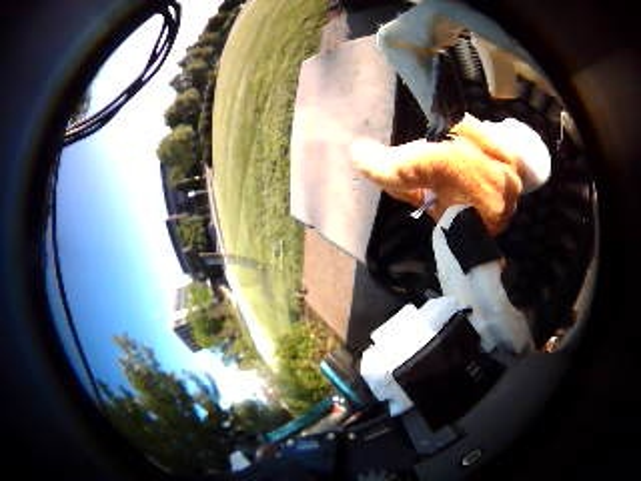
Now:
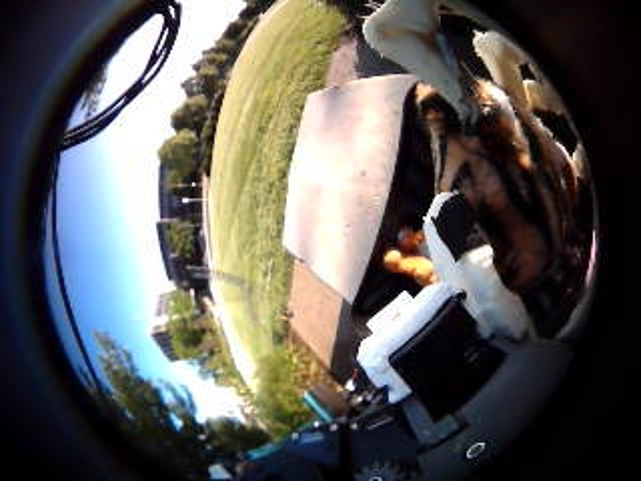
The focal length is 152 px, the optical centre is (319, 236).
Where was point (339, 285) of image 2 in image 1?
[351, 244]
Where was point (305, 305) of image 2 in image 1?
[318, 279]
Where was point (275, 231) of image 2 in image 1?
[283, 209]
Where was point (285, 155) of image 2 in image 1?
[285, 131]
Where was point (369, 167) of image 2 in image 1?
[372, 115]
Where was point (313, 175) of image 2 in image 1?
[315, 134]
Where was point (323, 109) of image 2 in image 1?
[319, 70]
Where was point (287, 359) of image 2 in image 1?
[304, 336]
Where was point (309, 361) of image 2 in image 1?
[326, 336]
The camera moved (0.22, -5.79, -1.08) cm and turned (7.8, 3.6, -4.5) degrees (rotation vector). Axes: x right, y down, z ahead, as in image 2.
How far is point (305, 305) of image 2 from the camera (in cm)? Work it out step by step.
Match in image 1: (318, 279)
Lens distortion: small
Corrected for the turn = (318, 279) rotated by (-7.8, -3.6, 4.5) degrees = (304, 302)
Disparity in y = 302 - 305 = -3 px, too small to triangulate
Estimated depth ≈ 157.2 cm
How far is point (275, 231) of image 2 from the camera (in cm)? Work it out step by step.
Match in image 1: (283, 209)
Lens distortion: small
Corrected for the turn = (283, 209) rotated by (-7.8, -3.6, 4.5) degrees = (275, 227)
Disparity in y = 227 - 231 = -4 px, too small to triangulate
Estimated depth ≈ 178.8 cm
